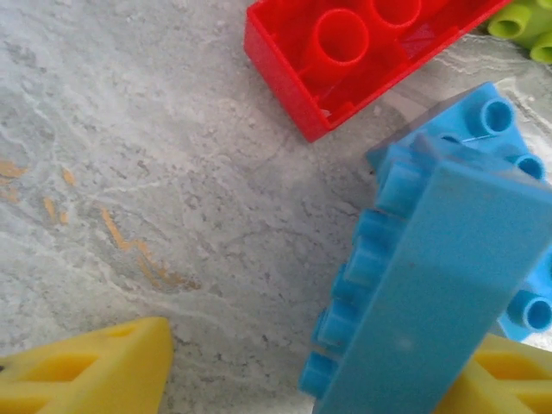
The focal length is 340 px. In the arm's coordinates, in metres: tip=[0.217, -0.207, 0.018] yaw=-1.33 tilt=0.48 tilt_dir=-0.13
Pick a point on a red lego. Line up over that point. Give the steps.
Red lego: at (313, 39)
Spot straight below the gripper: (285, 334)
Gap right in the image ≈ 0.003 m
Gap up in the image ≈ 0.071 m
Image right, in the arm's axes = (cos(yaw), sin(yaw)) = (cos(-1.33), sin(-1.33)) = (0.238, -0.971)
Image up, in the arm's axes = (-sin(yaw), cos(yaw)) = (0.971, 0.238)
Move = gap right * image right + gap up * image up = 0.003 * (0.238, -0.971) + 0.071 * (0.971, 0.238) = (0.070, 0.014) m
Goal = tip + move = (0.217, -0.207) + (0.070, 0.014) = (0.287, -0.193) m
Length of the move = sqrt(0.070^2 + 0.014^2) = 0.071 m
Lined up already (within 0.02 m)? 0.071 >= 0.02, so no
